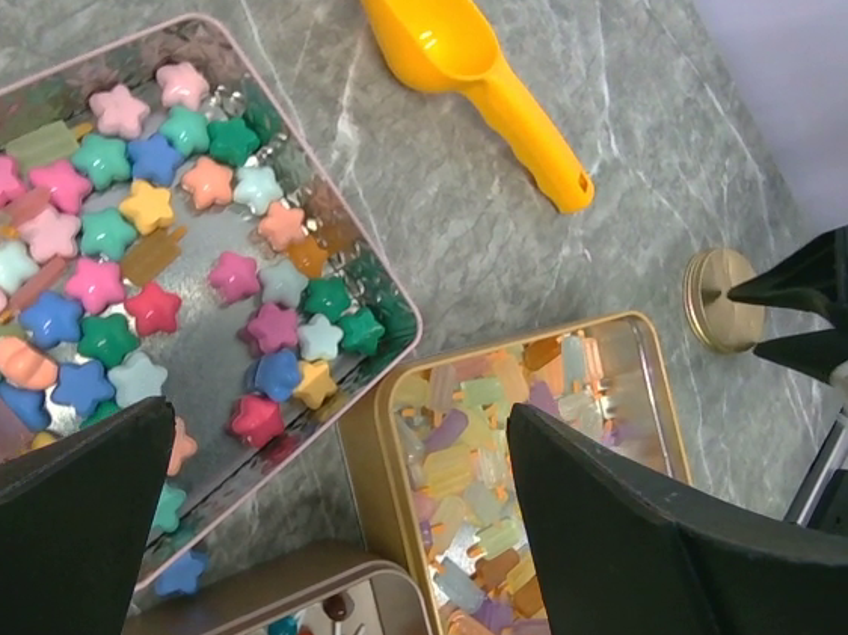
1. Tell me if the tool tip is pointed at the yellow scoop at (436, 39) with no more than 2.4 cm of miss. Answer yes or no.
no
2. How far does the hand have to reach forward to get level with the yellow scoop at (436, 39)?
about 10.0 in
